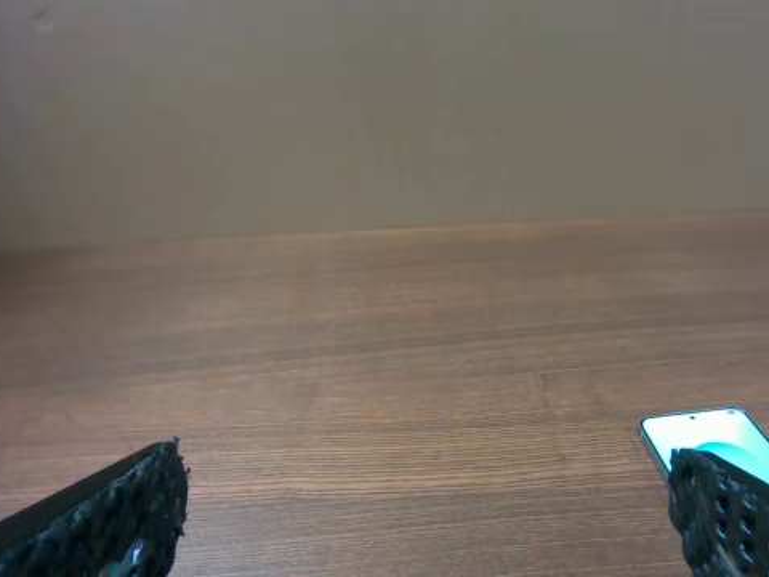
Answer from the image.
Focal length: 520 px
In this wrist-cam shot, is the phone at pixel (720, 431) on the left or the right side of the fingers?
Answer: right
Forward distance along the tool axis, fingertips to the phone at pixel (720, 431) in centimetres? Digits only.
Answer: 17.5
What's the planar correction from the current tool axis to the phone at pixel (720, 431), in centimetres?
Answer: 17.3 right; 14.4 down
